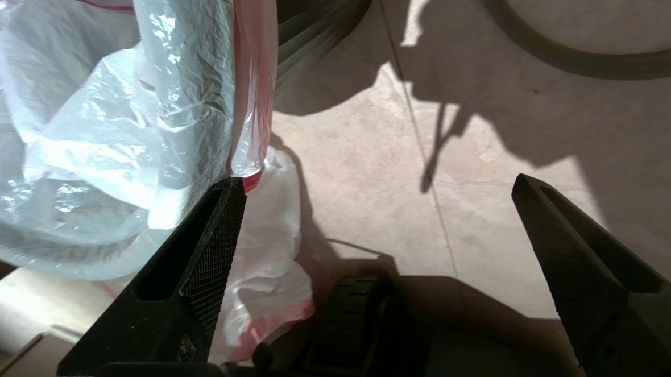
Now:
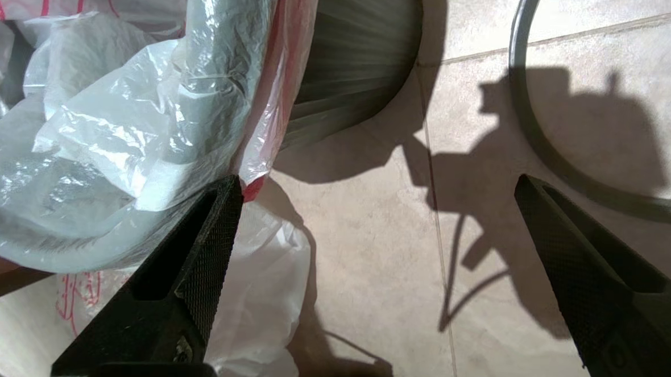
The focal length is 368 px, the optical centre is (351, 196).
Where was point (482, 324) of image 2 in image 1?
[469, 207]
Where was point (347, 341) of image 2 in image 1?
[349, 244]
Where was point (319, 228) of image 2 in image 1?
[300, 145]
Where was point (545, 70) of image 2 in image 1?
out of view
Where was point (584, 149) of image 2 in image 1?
[553, 14]
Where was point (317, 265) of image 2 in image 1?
[306, 181]
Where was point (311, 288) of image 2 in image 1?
[305, 203]
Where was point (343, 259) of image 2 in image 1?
[329, 170]
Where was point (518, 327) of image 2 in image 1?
[503, 204]
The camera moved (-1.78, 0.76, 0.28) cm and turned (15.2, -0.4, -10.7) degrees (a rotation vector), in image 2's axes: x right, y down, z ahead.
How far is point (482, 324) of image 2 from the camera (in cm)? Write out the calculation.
In image 1: (469, 207)
Lens distortion: small
Without the rotation = (469, 207) rotated by (-15.2, 0.4, 10.7) degrees = (464, 331)
Parallax in x = 464 - 482 = -18 px
Pixels from centre = 464 - 351 = 113 px
Depth = (focal length * move right - pixels from centre * move ahead) / parallax = (368 * (-1.78) - 113 * 0.28) / (-18) = (-655.04 - 31.64) / (-18) = -686.68 / (-18) = 38.1 cm
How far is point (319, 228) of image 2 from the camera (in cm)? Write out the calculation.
In image 1: (300, 145)
Lens distortion: small
Without the rotation = (300, 145) rotated by (-15.2, 0.4, 10.7) degrees = (304, 234)
Parallax in x = 304 - 319 = -15 px
Pixels from centre = 304 - 351 = -47 px
Depth = (focal length * move right - pixels from centre * move ahead) / parallax = (368 * (-1.78) - (-47) * 0.28) / (-15) = (-655.04 - (-13.16)) / (-15) = -641.88 / (-15) = 42.8 cm
